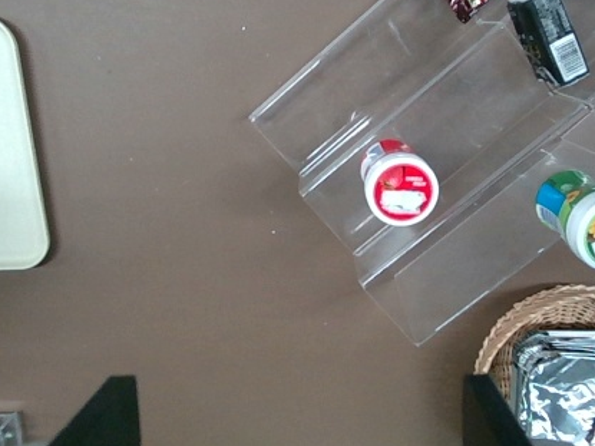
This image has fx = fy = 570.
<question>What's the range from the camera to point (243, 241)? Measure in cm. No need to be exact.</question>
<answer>~60 cm</answer>
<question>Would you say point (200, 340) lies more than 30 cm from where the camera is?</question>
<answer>yes</answer>
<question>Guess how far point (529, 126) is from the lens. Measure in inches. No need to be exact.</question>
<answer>~21 in</answer>
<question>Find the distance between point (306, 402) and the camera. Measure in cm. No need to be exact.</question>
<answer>~66 cm</answer>
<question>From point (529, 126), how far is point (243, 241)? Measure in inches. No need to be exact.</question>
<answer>~12 in</answer>
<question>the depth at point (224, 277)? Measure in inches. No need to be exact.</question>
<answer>~24 in</answer>
